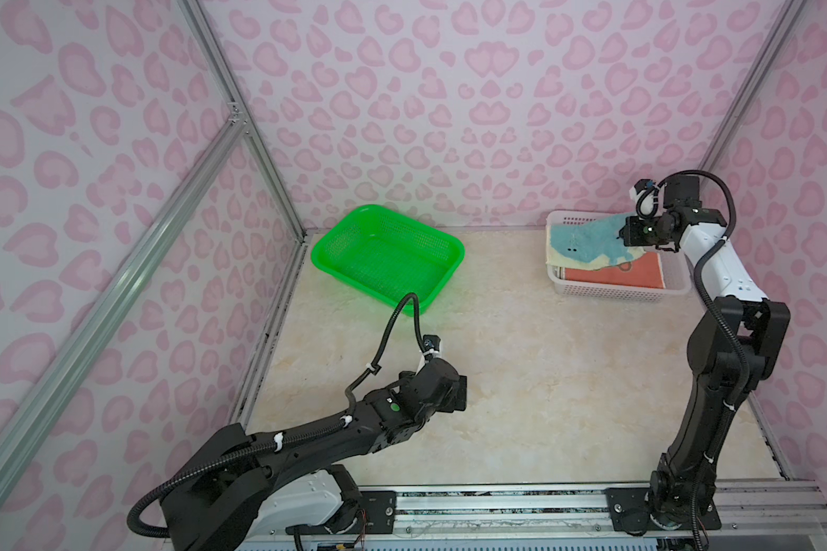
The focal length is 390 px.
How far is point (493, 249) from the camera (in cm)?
119.0
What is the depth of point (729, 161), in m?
1.022
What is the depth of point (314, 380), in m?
0.925
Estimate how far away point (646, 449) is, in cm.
83.5
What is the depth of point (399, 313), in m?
0.647
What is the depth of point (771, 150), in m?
0.872
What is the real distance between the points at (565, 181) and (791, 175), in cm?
50.7
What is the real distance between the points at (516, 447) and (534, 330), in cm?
28.6
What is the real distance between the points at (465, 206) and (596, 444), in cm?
72.5
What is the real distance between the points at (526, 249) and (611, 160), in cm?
34.1
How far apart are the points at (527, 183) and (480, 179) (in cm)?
13.7
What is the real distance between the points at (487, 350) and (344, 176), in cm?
62.7
